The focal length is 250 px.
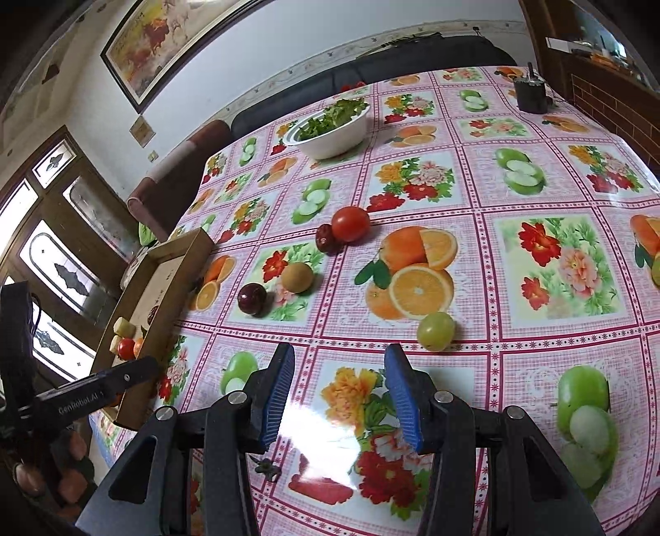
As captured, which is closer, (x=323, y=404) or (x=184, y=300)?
(x=323, y=404)

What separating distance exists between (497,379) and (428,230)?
131 mm

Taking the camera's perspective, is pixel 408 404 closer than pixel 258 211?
Yes

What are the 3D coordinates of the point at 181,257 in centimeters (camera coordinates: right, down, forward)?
(-27.5, -4.6, 38.7)

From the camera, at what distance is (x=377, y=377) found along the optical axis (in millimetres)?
147

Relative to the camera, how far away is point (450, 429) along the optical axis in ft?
0.198

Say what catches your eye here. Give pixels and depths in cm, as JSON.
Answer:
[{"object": "brown round fruit", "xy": [297, 277], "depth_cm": 20.5}, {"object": "small dark red fruit", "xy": [324, 238], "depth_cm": 22.5}, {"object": "worktop", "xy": [536, 231], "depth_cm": 15.0}, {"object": "red tomato", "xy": [351, 224], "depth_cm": 21.4}, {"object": "green grape", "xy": [435, 331], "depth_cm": 13.2}, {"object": "dark plum", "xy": [252, 299], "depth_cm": 21.5}]

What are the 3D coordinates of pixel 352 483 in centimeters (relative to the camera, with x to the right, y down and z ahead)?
(0.9, 11.1, 10.9)

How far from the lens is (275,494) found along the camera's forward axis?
116 mm

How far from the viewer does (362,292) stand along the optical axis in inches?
7.55

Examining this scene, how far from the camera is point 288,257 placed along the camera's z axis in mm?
257

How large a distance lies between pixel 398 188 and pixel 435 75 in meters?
0.369

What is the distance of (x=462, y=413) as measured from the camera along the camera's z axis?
2.59 inches

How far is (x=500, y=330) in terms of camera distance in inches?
5.08

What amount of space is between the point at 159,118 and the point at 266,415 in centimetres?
265.2

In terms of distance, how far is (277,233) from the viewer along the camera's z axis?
0.296 meters

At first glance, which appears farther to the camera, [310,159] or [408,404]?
[310,159]

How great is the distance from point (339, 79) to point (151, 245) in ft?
7.455
